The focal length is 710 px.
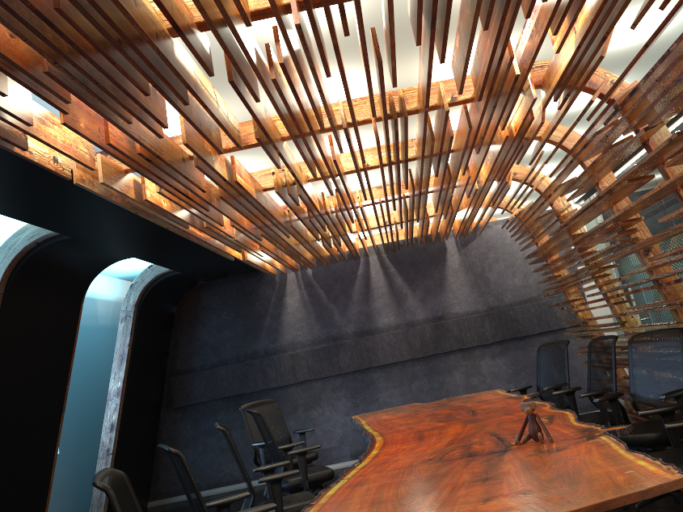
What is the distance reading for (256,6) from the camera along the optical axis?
3.16m

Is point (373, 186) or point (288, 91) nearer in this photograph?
point (288, 91)

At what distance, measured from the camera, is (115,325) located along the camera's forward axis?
482 inches

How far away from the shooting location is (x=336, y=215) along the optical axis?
7487mm

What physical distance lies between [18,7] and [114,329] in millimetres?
10167

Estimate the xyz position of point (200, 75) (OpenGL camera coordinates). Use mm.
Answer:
(-759, 966, -3739)

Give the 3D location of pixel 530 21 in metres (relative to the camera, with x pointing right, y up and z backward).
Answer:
(1.05, 1.30, -3.77)

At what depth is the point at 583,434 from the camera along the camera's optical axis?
426 centimetres

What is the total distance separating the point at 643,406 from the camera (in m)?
5.77

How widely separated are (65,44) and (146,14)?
1.17 ft

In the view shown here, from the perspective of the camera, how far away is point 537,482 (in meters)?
3.27

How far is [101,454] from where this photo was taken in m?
9.64

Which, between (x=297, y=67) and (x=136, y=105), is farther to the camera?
(x=136, y=105)

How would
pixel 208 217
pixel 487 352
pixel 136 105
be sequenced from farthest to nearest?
1. pixel 487 352
2. pixel 208 217
3. pixel 136 105

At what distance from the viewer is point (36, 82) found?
3.11 m

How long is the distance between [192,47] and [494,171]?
442 centimetres

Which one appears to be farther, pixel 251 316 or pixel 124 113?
pixel 251 316

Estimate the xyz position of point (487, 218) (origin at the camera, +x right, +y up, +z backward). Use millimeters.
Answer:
(2024, 517, -9796)

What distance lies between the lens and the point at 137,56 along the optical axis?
3128mm

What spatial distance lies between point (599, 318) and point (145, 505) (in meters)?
7.13

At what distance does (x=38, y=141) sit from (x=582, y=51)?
3272 millimetres

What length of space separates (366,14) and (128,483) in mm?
2966

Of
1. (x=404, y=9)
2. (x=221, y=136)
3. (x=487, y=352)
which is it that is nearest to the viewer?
(x=404, y=9)
